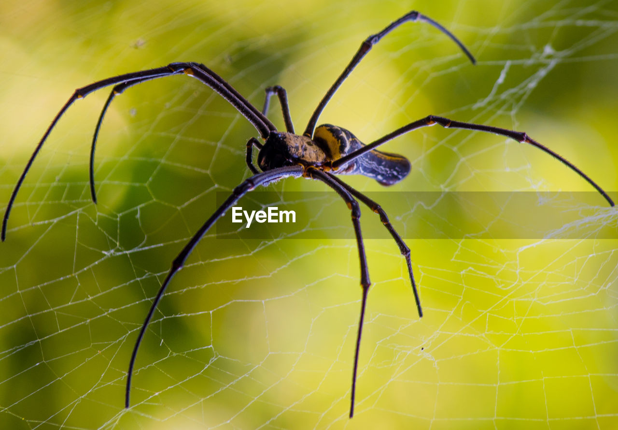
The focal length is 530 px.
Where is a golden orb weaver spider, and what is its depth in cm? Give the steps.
Location: (295, 158)
Opposite edges: (23, 171), (576, 167)
Apparent size = sqrt((576 - 23)^2 + (171 - 167)^2) = 553 px
True size ≈ 12.5 cm
Depth = focal length * true size / apparent size = 530 * 12.5 / 553 = 12.0 cm
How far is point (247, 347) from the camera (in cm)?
13.9
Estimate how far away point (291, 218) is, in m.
0.162
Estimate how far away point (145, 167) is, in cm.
15.0
